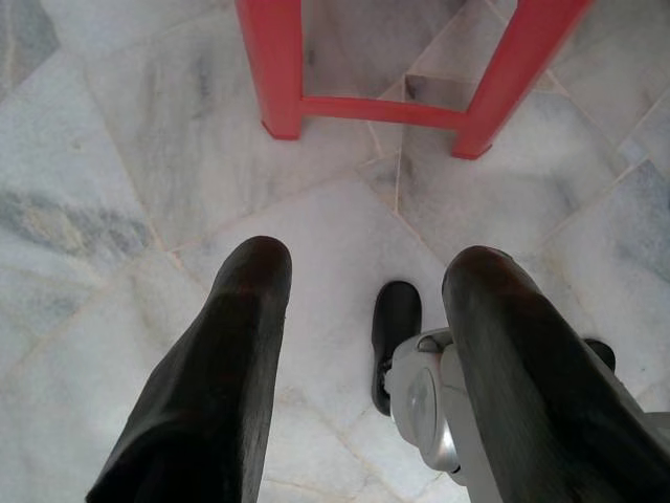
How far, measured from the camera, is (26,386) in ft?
2.098

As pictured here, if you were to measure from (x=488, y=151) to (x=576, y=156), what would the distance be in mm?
133

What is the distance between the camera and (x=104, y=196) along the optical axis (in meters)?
0.640

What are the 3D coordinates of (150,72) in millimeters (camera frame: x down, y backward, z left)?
(-269, -639, 283)

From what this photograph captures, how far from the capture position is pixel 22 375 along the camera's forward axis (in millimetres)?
640

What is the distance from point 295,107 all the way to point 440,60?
26.5 cm

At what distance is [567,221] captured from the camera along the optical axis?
2.091 ft

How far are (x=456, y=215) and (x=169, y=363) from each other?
1.999 feet

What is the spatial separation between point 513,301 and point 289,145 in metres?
0.590

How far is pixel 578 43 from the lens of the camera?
2.078 feet

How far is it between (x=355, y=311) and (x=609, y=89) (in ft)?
1.656

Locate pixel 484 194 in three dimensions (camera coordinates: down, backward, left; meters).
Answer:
(-0.085, -0.636, -0.217)

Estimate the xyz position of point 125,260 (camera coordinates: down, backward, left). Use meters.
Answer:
(0.013, -0.638, 0.320)

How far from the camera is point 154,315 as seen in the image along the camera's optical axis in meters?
0.637

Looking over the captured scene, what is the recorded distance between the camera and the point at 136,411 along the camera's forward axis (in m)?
0.062

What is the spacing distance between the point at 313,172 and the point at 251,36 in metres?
0.281

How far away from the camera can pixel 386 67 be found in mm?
635

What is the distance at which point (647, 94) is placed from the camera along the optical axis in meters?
0.633
